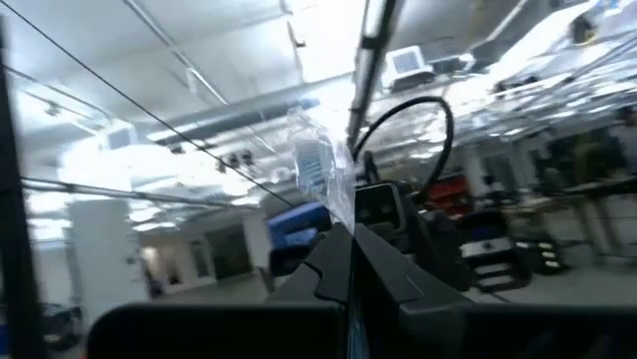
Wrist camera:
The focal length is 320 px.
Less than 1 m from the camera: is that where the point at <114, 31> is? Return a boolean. False
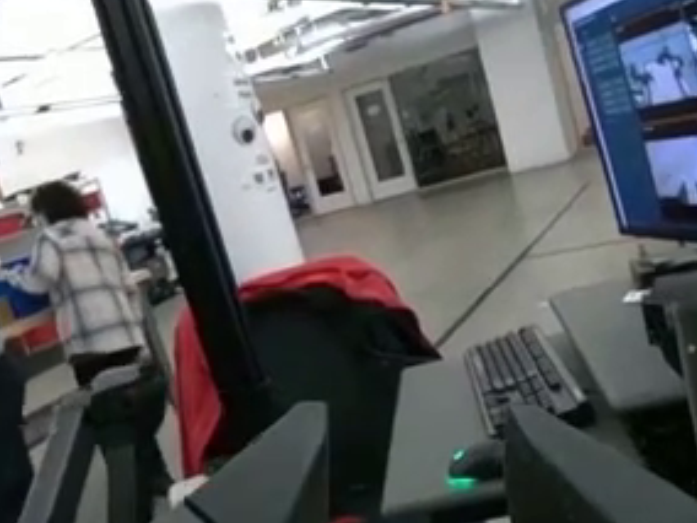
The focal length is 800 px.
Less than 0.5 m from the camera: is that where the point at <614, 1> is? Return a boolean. False
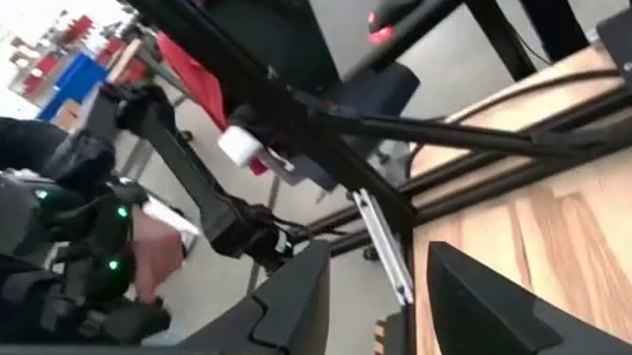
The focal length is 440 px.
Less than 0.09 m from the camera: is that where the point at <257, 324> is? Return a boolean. True
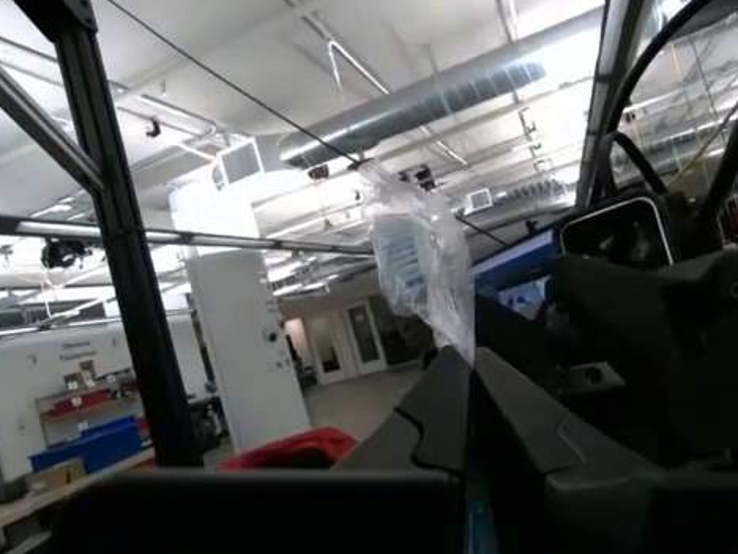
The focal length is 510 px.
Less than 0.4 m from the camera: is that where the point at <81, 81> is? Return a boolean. False
